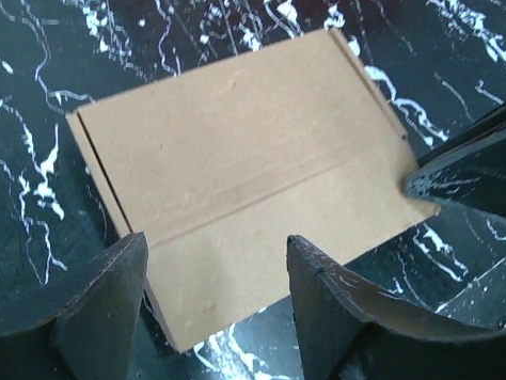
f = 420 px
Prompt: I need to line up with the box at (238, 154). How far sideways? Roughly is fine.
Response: 1 cm right.

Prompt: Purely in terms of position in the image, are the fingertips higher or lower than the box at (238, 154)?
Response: Lower.

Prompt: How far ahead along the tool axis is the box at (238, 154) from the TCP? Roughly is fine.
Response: 8 cm.

